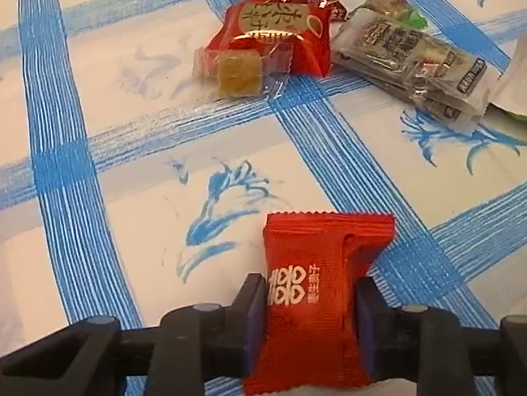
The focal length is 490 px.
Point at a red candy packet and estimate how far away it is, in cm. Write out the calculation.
Position in the image: (317, 256)
Endpoints: (309, 384), (331, 214)
Size in pixels = sqrt((331 - 309)**2 + (384 - 214)**2) = 171 px
True size ~ 5.6 cm
Depth = focal length * true size / size in pixels = 490 * 5.6 / 171 = 16.0 cm
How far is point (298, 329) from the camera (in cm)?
13.6
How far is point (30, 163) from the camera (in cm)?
19.7
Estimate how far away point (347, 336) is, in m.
0.13
